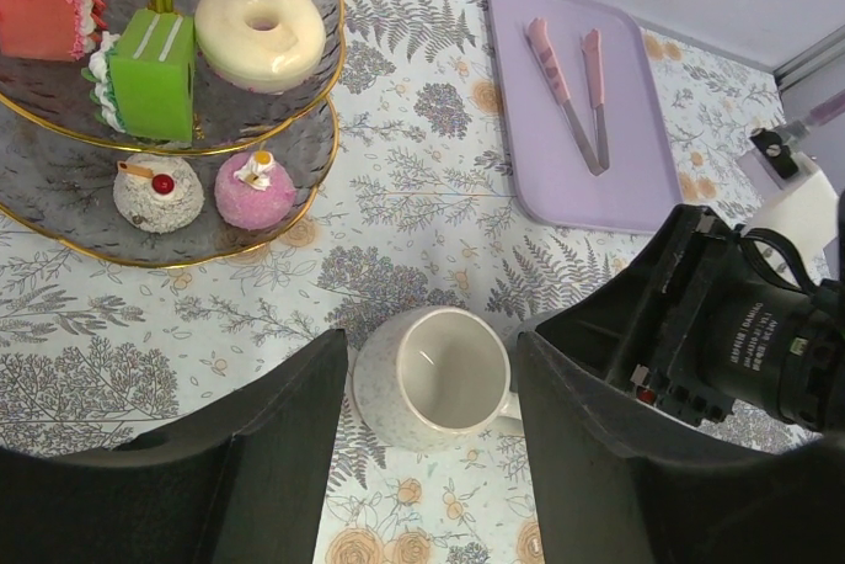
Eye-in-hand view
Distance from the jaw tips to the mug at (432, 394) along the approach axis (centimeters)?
10.8
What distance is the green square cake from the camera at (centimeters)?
23.9
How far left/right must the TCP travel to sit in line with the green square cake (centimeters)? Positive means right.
-12.9
